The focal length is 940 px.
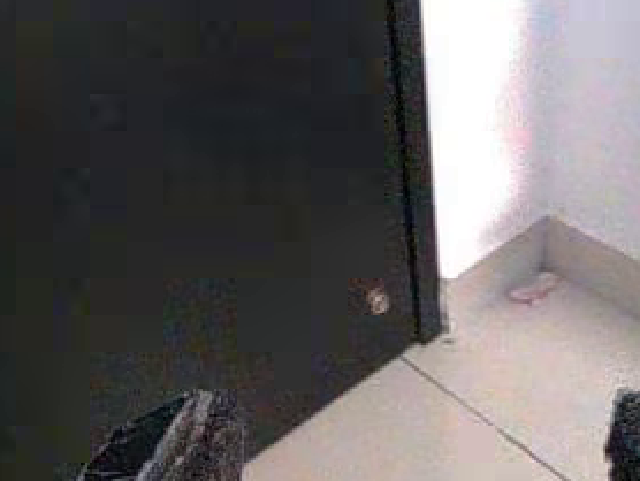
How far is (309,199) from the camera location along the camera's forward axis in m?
0.976

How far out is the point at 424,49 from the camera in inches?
39.39

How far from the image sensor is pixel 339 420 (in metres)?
1.138

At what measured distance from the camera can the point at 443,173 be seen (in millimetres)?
1101

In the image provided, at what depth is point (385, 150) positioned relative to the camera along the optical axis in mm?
1014

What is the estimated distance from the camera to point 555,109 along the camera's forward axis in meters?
1.143

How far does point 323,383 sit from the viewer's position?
44.46 inches

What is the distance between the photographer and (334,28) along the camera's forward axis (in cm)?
90.6
